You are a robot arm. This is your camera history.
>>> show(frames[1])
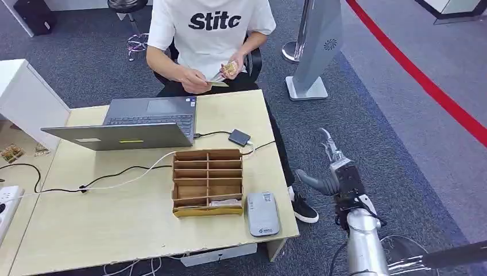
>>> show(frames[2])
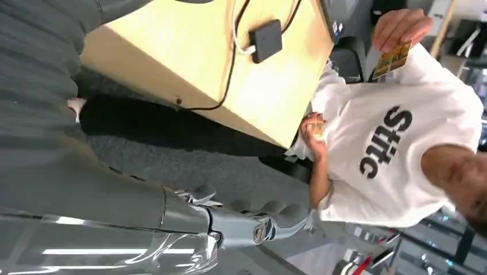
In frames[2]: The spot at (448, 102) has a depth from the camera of 65.7 cm.
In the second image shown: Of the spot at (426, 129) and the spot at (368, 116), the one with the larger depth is the spot at (368, 116).
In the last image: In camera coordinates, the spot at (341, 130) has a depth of 83.0 cm.
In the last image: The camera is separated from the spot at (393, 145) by 71.0 cm.
